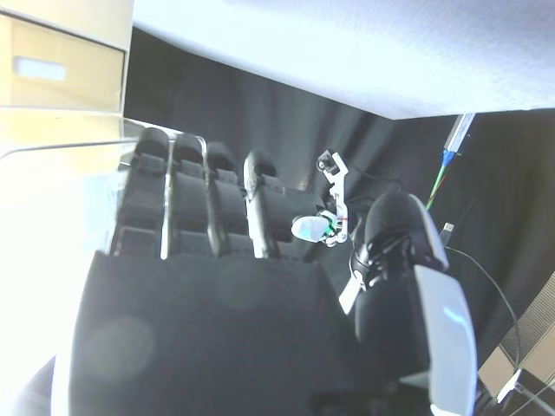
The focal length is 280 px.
Q: Please tell me the depth of the spot at pixel (296,135) as seen from the camera.
(A) 0.83 m
(B) 0.42 m
A: A
Q: What's the depth of the spot at pixel (375,174) in this frame?
(A) 1.49 m
(B) 0.85 m
A: B
Q: What's farther from the viewpoint: the spot at pixel (521,137) or the spot at pixel (474,302)?
(A) the spot at pixel (521,137)
(B) the spot at pixel (474,302)
A: B
Q: Measure how far the spot at pixel (296,135) and the spot at pixel (477,241) are from each other.
(A) 1.46 m
(B) 0.71 m
A: B
Q: Tell me how far it is between the spot at pixel (521,137) and the spot at pixel (504,132).
(A) 0.13 m
(B) 0.19 m
(C) 0.09 m
(D) 0.06 m
A: D
